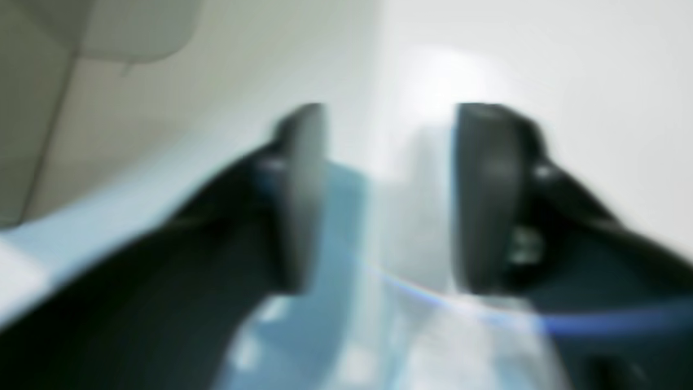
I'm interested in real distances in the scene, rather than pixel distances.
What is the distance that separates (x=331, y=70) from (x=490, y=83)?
10.5cm

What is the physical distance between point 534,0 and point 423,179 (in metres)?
0.16

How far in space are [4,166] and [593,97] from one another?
1.120ft

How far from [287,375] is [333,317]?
3.6cm

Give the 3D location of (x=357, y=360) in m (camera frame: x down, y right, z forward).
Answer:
(0.087, 0.007, 0.242)

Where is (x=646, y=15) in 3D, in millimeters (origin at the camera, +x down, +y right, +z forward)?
(-133, 221, 292)

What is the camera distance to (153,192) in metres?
0.26

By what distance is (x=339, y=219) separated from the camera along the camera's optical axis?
0.854ft

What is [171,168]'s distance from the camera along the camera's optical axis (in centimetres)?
26.8

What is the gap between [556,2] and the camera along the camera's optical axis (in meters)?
0.30

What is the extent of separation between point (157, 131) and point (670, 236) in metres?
0.32

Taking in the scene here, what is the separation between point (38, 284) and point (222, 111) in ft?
0.42

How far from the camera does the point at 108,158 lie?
0.882 ft

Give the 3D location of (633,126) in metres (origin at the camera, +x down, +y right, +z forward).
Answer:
(-0.046, 0.192, 0.271)

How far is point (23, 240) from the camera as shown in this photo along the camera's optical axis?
10.16 inches

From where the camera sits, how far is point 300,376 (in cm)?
24.1

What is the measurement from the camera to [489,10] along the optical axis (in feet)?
0.97

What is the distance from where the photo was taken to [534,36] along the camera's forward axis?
29.0cm
